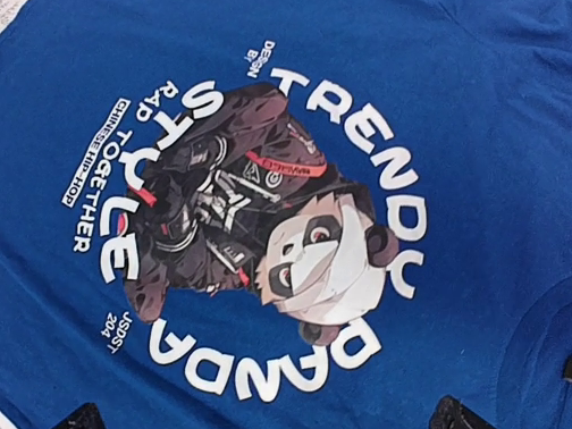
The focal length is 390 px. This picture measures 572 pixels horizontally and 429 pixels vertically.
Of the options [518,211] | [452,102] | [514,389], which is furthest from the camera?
[452,102]

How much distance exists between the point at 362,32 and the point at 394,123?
0.08m

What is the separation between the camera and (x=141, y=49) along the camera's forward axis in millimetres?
287

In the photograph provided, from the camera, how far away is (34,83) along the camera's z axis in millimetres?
293

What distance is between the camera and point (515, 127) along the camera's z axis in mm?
241

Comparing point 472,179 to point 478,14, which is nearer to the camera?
point 472,179

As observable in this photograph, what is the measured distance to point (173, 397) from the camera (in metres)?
0.22

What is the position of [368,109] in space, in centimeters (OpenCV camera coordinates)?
(5.6, -7.1, 25.4)

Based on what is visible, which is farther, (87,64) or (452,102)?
(87,64)

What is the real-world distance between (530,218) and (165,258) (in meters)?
0.24

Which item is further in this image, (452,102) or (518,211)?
(452,102)

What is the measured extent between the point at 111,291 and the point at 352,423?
0.18m

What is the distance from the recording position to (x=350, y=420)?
0.672 feet

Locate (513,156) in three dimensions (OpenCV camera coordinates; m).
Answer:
(0.158, -0.041, 0.236)

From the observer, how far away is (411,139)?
0.25 metres

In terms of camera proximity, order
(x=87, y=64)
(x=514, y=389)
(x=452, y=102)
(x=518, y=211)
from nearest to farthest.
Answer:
(x=514, y=389), (x=518, y=211), (x=452, y=102), (x=87, y=64)

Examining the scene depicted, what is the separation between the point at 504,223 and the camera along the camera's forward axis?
22.6 cm

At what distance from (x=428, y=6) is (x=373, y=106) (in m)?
0.11

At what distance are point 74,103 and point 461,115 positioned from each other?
30.0 centimetres

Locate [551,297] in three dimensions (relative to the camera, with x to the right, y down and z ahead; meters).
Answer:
(0.174, 0.052, 0.209)

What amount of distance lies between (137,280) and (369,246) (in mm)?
149

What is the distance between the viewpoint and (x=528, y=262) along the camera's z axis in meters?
0.22

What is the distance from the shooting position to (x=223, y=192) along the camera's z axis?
0.25m
